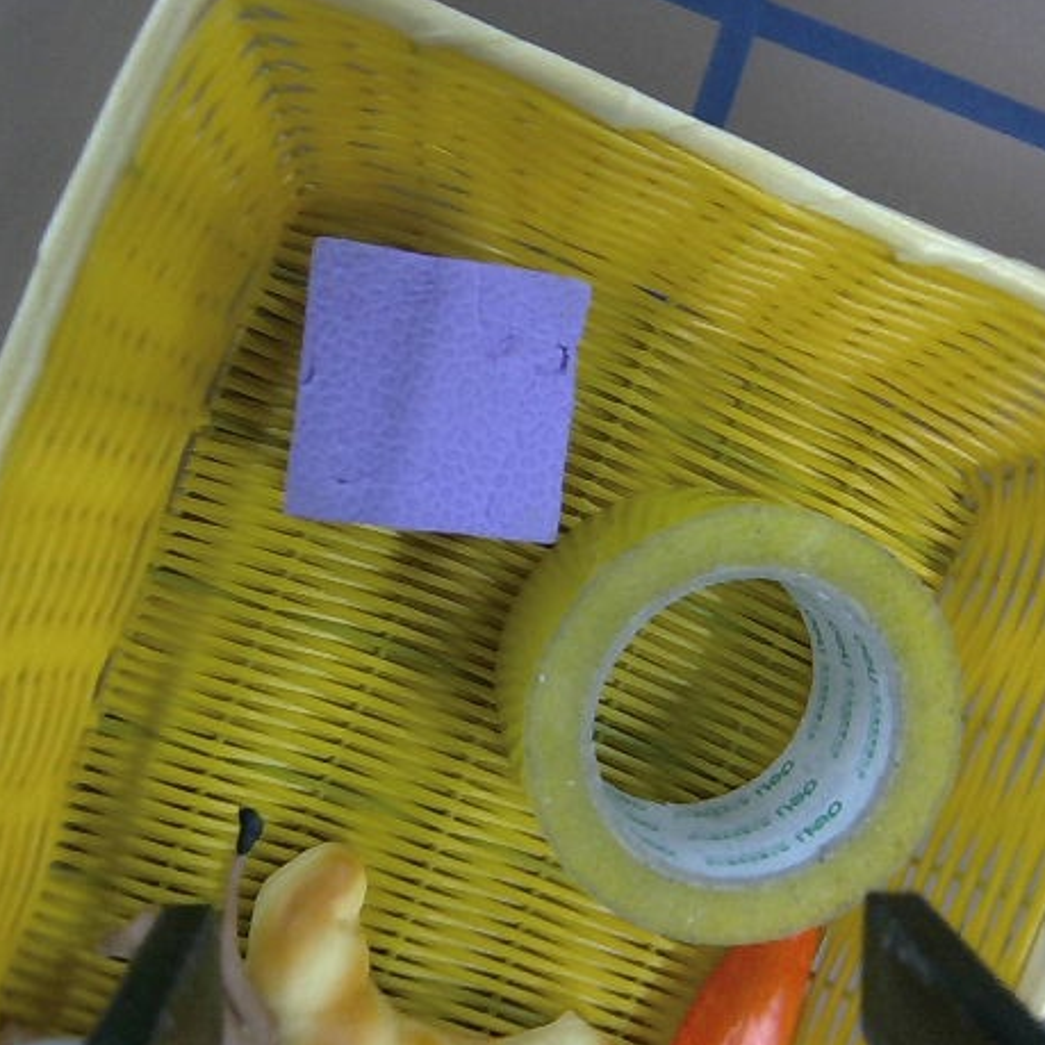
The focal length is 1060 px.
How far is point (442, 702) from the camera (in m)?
0.308
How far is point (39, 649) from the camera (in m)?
0.265
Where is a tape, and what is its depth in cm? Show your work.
Position in the image: (766, 859)
Edges: (729, 497), (729, 943)
Size in the image = 943 − 497 = 446 px
Real size ≈ 11.3 cm
Depth = focal length × real size ÷ size in the image = 1060 × 11.3 ÷ 446 = 26.9 cm
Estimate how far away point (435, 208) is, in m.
0.281
